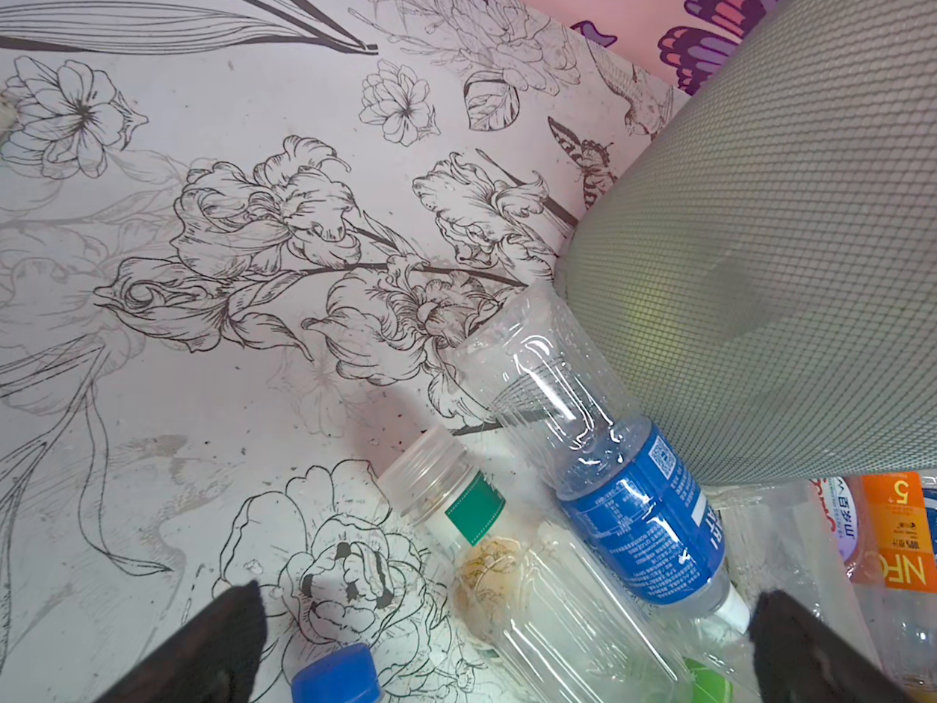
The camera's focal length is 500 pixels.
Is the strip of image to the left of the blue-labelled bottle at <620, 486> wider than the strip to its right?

Yes

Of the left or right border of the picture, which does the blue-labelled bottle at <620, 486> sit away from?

Left

